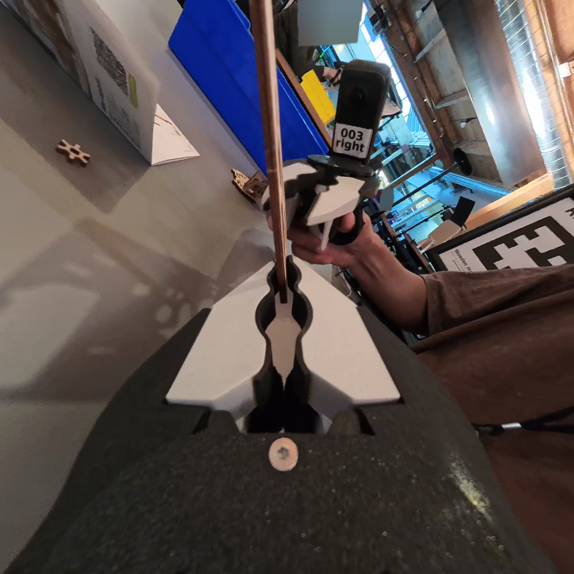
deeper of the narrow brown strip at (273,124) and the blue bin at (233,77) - The blue bin
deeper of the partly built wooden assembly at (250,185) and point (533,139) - Point (533,139)
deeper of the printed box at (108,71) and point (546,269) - Point (546,269)
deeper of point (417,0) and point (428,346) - Point (417,0)
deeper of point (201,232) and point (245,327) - Point (201,232)
